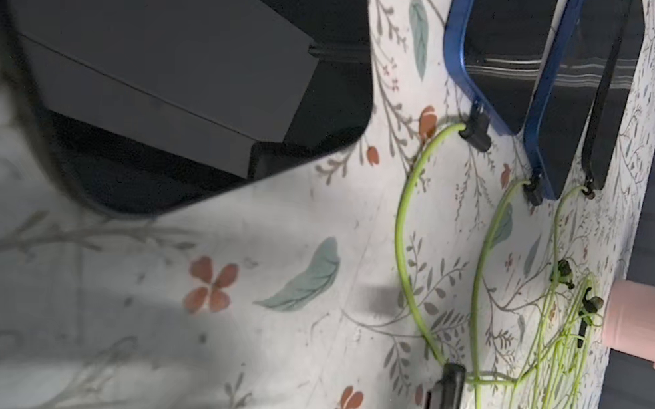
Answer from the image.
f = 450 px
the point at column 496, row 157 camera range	8 inches
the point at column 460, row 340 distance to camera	8 inches
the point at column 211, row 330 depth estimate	4 inches
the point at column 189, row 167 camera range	3 inches
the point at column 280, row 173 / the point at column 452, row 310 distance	4 inches
